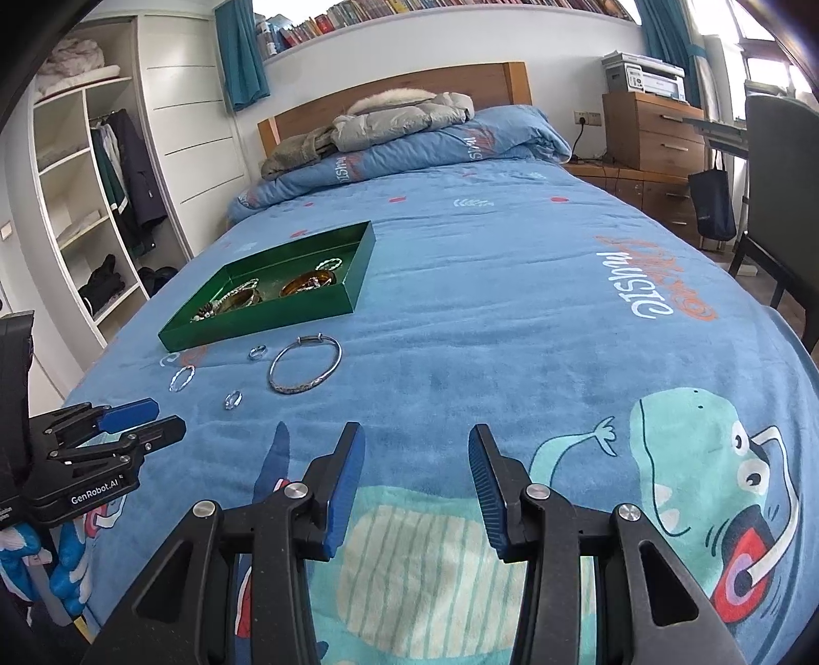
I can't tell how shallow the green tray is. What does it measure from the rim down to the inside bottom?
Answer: 0.029 m
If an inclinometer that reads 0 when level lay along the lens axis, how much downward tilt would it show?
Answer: 35°
